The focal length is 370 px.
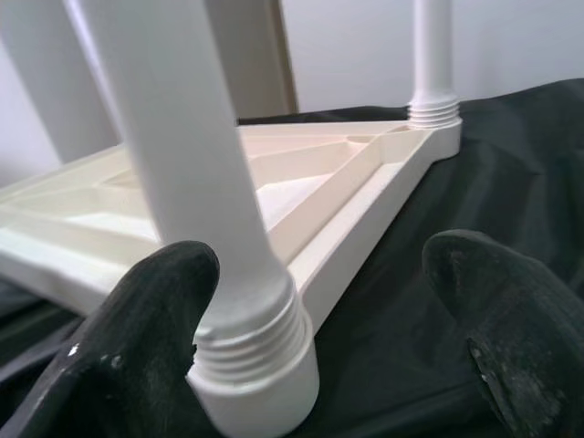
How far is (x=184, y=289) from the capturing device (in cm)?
7.7

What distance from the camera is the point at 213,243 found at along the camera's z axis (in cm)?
12.1

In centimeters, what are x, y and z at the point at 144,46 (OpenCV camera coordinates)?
(-4.0, -4.6, 10.0)

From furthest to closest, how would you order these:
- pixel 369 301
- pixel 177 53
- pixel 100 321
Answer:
pixel 369 301, pixel 177 53, pixel 100 321

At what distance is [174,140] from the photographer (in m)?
0.11

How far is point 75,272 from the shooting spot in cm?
20.9

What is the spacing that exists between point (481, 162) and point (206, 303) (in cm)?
32.1

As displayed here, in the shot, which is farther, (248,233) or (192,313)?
(248,233)

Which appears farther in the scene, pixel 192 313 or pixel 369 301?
pixel 369 301

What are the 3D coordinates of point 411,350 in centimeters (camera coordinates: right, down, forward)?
(5.3, 6.1, 16.5)

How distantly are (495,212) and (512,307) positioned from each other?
0.22 metres

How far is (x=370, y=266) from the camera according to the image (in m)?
0.23

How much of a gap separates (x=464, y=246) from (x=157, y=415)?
0.07 metres

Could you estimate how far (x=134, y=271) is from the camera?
0.08 meters

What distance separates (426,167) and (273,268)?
256 mm

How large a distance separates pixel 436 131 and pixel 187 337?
1.111 ft

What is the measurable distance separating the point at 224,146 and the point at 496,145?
0.34 m

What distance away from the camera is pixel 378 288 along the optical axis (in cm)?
21.0

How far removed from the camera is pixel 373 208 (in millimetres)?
241

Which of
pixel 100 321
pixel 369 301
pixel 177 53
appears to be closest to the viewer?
pixel 100 321

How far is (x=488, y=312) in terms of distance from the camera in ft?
0.24

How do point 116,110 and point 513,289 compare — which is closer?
point 513,289

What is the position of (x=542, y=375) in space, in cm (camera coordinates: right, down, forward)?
(4.2, 2.7, 6.1)
